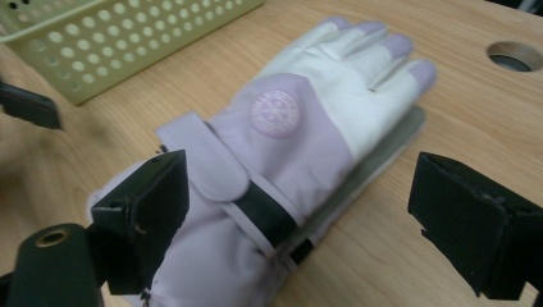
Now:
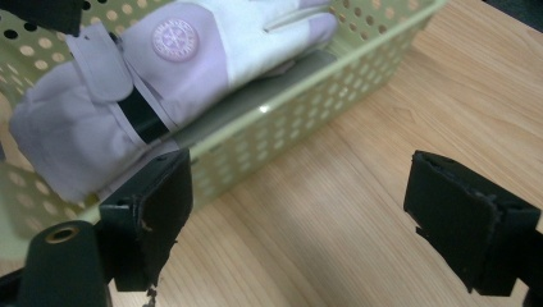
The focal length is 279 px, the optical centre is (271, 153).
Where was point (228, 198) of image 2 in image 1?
[147, 72]
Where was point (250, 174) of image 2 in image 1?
[162, 58]
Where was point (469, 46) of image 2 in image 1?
out of view
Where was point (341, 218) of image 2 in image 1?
[220, 71]
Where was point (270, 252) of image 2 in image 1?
[172, 92]
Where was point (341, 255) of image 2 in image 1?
[217, 87]
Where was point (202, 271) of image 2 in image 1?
[126, 106]
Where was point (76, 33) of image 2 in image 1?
moved
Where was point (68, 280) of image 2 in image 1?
on the gripper
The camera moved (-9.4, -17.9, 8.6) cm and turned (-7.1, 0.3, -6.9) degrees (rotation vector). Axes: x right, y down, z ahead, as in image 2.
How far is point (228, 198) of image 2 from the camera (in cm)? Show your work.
In image 1: (147, 72)
Lens distortion: small
Without the rotation = (147, 72) rotated by (7.1, -0.3, 6.9) degrees = (152, 17)
Shift in y = 17 − 198 = -181 px
Pixels from centre = 17 − 153 = -136 px
Depth = (focal length × move down − pixels from centre × move ahead) ÷ shift = (279 × (-17.9) − (-136) × 8.6) ÷ (-181) = (-4994.1 − (-1169.6)) ÷ (-181) = -3824.5 ÷ (-181) = 21.1 cm
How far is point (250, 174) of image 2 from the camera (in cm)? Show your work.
In image 1: (162, 58)
Lens distortion: small
Without the rotation = (162, 58) rotated by (7.1, -0.3, 6.9) degrees = (169, 4)
Shift in y = 4 − 174 = -170 px
Pixels from centre = 4 − 153 = -149 px
Depth = (focal length × move down − pixels from centre × move ahead) ÷ shift = (279 × (-17.9) − (-149) × 8.6) ÷ (-170) = (-4994.1 − (-1281.4)) ÷ (-170) = -3712.7 ÷ (-170) = 21.8 cm
